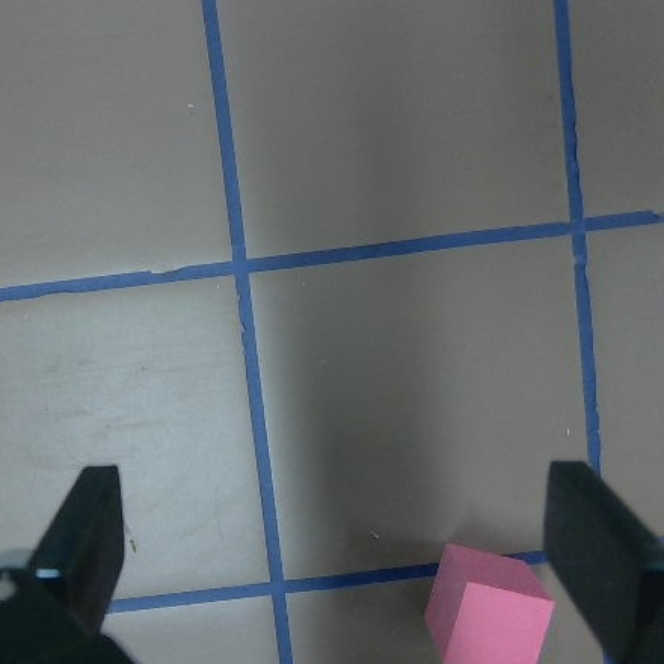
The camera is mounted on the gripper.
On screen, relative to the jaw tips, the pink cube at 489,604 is lower.
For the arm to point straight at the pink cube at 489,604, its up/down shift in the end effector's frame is 0.209 meters down.
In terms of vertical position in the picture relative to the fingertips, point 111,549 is further down.
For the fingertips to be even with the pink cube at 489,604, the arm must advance 0.259 meters.
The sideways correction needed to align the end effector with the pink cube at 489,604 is 0.116 meters right.
